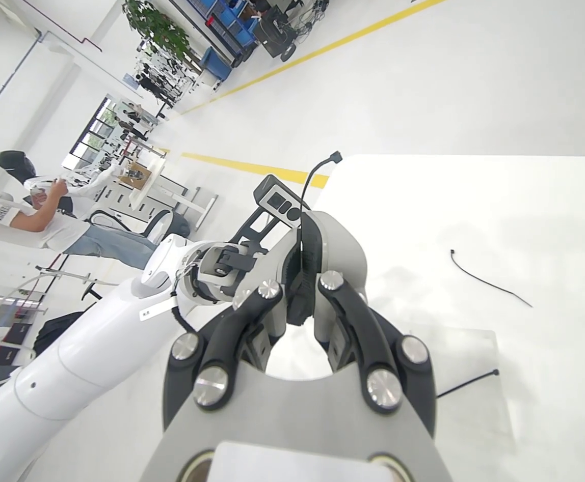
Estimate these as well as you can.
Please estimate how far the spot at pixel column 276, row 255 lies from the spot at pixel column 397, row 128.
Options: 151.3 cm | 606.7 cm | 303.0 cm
151.3 cm
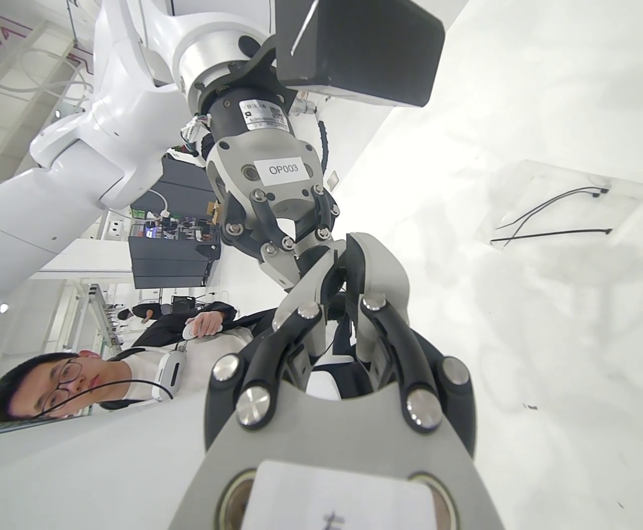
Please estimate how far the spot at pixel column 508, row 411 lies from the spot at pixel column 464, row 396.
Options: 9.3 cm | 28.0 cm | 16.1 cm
28.0 cm
